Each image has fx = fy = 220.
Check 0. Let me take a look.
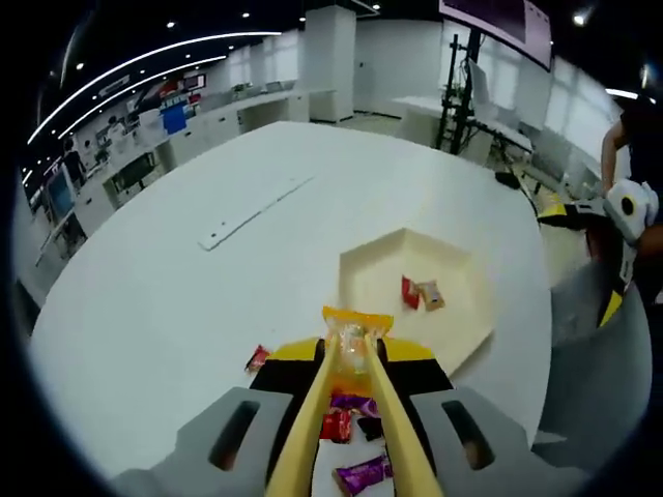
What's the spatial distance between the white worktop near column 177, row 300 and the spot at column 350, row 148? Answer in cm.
roughly 63.3 centimeters
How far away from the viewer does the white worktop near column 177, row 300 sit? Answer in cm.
roughly 25.7 centimeters
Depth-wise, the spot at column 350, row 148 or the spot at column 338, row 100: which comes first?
the spot at column 350, row 148
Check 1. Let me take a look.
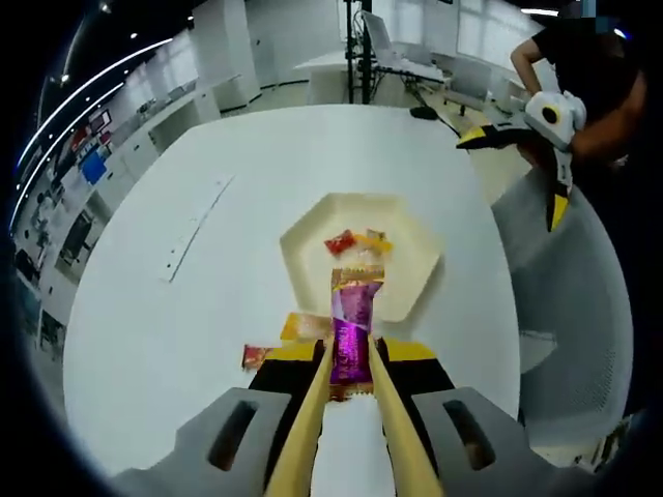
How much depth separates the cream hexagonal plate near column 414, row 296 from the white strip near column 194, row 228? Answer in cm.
roughly 12.2 centimeters
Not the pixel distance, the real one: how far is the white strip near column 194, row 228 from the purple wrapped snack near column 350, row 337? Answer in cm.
roughly 41.1 centimeters
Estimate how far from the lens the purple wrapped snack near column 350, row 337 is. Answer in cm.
roughly 12.6 centimeters
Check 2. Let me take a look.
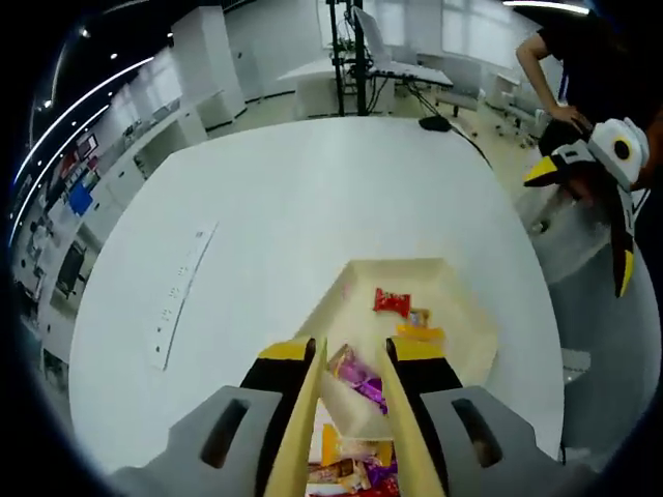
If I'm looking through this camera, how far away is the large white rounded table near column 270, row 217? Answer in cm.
roughly 35.9 centimeters
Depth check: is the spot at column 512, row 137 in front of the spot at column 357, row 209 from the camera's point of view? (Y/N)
N
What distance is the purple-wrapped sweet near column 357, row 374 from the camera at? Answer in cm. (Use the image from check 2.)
roughly 18.7 centimeters
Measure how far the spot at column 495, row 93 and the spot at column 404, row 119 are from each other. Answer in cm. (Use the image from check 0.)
roughly 285.5 centimeters
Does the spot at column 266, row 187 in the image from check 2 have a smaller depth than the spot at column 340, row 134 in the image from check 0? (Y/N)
Y
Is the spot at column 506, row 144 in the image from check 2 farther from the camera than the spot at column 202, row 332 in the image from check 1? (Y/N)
Y
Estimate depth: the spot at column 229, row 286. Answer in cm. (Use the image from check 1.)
roughly 29.5 centimeters
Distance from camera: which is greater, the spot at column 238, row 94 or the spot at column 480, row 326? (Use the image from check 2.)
the spot at column 238, row 94
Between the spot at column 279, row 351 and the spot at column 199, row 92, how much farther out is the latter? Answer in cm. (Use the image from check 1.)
roughly 191.2 centimeters
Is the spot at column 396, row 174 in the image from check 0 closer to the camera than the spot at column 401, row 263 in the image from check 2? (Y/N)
N
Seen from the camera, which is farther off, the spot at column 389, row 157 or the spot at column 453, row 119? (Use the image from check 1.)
the spot at column 453, row 119
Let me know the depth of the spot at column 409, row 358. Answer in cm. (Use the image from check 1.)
roughly 8.1 centimeters
